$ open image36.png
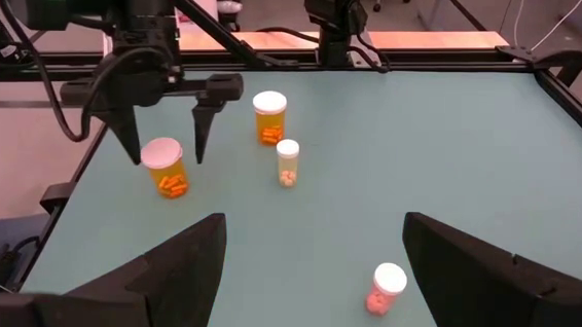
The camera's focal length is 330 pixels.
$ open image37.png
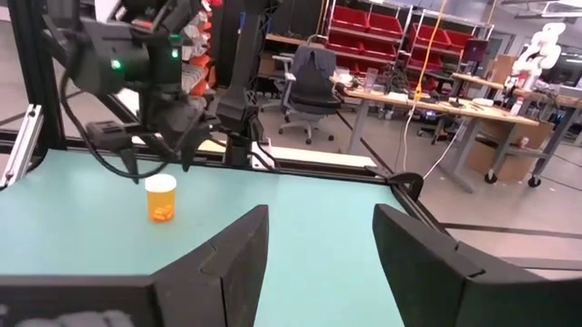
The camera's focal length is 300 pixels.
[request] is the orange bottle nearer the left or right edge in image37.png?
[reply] left
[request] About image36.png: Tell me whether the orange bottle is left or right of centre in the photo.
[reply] left
